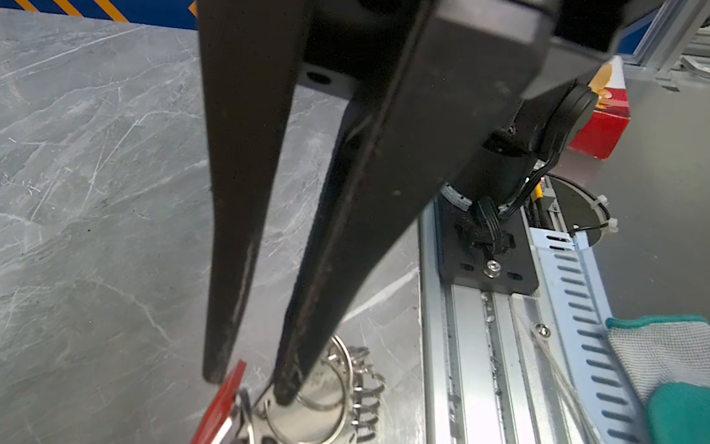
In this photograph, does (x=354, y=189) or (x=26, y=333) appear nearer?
(x=354, y=189)

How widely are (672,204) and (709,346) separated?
15.8cm

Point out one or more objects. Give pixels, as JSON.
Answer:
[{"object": "red key", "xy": [212, 427]}]

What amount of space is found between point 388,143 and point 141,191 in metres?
0.351

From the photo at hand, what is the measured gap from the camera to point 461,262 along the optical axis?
368mm

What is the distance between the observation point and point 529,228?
41.8 centimetres

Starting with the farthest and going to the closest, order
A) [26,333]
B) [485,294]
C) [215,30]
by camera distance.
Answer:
[485,294]
[26,333]
[215,30]

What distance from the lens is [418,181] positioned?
7.9 cm

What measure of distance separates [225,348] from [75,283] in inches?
10.82

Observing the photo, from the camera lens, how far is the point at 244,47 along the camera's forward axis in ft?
0.224

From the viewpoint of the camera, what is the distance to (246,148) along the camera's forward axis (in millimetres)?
74

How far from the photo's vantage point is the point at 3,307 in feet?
0.879

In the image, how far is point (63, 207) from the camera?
0.336 metres

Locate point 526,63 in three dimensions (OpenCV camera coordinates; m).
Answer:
(0.025, -0.023, 0.074)

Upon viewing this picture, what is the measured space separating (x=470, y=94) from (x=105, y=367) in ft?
0.918

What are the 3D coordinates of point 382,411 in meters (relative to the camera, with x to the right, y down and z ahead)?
(0.014, 0.111, 0.285)

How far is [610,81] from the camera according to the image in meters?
0.515
